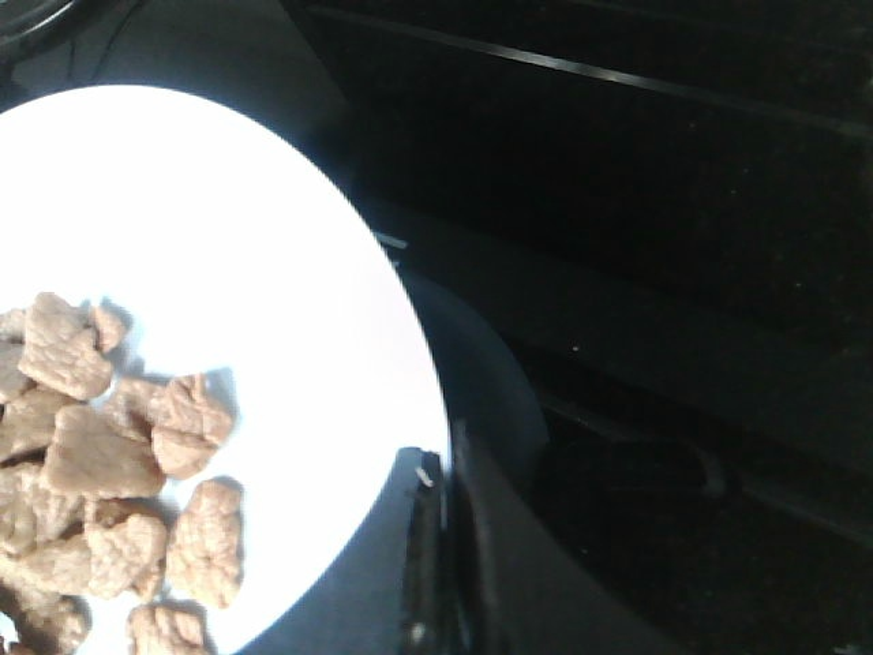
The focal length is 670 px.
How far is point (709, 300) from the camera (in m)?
0.171
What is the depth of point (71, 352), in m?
0.153
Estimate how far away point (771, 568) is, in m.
0.154
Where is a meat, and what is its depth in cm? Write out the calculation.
Pixel: (96, 466)
Endpoints: (100, 497), (112, 420)
Apparent span = √((112 − 100)² + (497 − 420)²) = 78 px
True span ≈ 1.7 cm
Depth = focal length × true span / apparent span = 670 × 1.7 / 78 = 14.6 cm
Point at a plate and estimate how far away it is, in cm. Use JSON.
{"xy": [206, 205], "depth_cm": 13.6}
